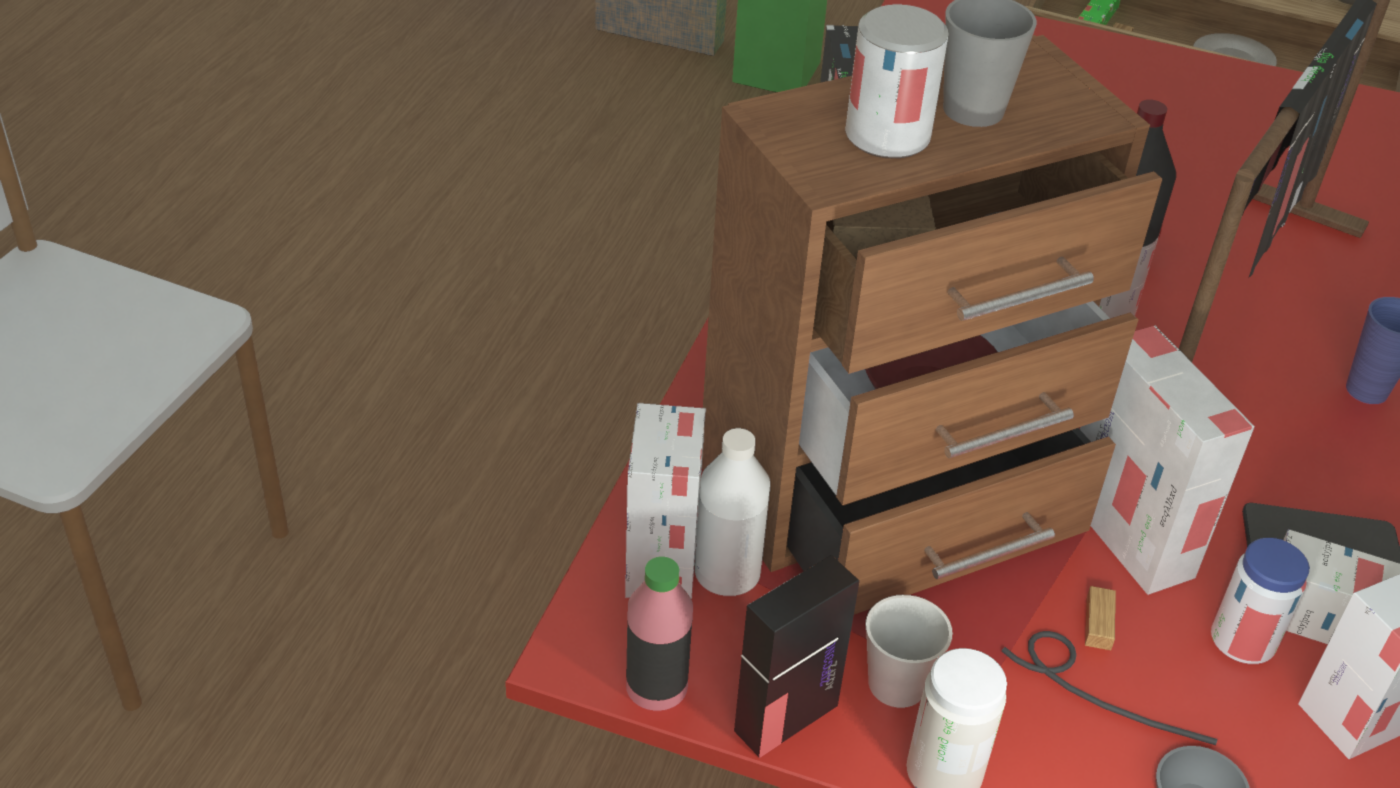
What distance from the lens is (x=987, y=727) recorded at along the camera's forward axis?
134.5 cm

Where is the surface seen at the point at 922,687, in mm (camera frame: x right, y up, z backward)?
(205, -271, -1475)

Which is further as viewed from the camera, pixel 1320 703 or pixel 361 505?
pixel 361 505

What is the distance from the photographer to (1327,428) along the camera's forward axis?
180.6 centimetres

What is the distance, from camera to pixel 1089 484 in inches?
62.63

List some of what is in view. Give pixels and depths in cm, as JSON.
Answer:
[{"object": "block", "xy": [1100, 618], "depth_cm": 156.1}]

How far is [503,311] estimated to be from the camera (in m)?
3.074

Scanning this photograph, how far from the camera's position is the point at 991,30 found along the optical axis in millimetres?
1410

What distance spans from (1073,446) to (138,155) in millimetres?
2440

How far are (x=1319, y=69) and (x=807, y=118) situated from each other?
61.4 centimetres

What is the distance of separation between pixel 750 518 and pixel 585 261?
1.752 metres

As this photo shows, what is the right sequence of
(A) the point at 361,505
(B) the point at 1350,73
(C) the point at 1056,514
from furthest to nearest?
1. (A) the point at 361,505
2. (B) the point at 1350,73
3. (C) the point at 1056,514

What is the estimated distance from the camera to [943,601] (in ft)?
5.220

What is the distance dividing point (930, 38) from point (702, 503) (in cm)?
48.9

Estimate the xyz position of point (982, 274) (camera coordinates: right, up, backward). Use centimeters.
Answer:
(24.2, 10.2, -136.9)

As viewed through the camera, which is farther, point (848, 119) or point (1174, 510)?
point (1174, 510)

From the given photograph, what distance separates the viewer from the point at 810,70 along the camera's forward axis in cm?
371.3

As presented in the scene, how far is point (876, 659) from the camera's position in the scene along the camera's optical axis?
4.775ft
